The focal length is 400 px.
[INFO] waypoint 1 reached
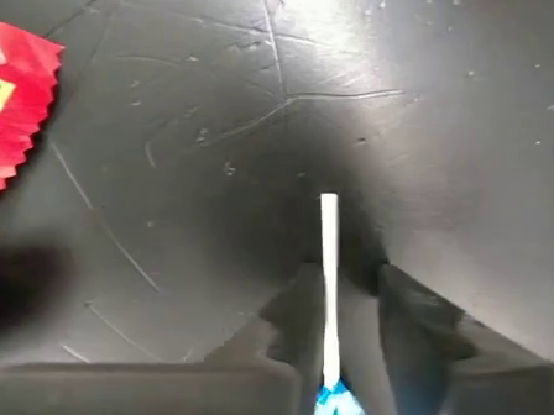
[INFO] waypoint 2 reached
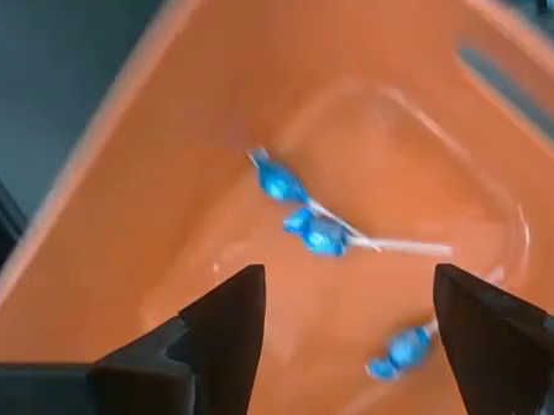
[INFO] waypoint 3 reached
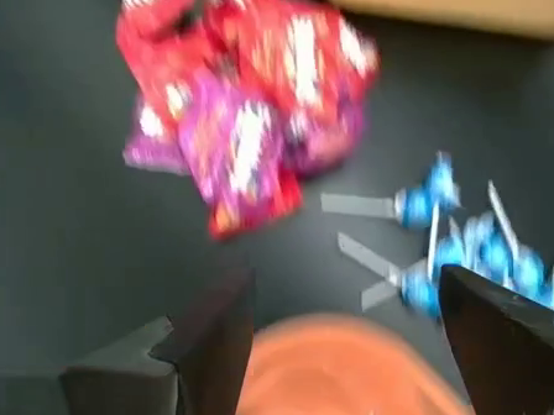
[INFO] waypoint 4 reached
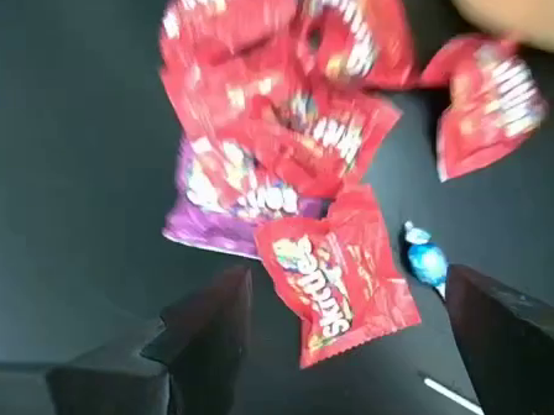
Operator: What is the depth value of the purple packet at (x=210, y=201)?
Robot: The depth is 21.5 centimetres.
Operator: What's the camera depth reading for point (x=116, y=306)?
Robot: Estimated at 22.3 centimetres.
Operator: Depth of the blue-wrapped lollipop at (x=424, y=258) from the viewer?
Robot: 21.5 centimetres.
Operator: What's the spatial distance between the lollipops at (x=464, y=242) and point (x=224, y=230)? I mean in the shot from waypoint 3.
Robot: Roughly 16.4 centimetres.
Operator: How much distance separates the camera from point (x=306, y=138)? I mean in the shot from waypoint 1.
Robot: I'd estimate 9.3 centimetres.
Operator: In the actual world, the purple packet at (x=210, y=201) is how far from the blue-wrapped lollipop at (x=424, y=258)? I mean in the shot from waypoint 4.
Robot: Looks like 12.0 centimetres.
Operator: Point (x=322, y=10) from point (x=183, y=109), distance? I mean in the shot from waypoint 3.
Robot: It comes to 12.2 centimetres.
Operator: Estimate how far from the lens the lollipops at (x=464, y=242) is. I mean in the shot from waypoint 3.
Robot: Depth: 26.4 centimetres.
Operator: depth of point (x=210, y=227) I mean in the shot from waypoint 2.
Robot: Estimated at 24.1 centimetres.
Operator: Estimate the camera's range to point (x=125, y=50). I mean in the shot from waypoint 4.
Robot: 22.5 centimetres.
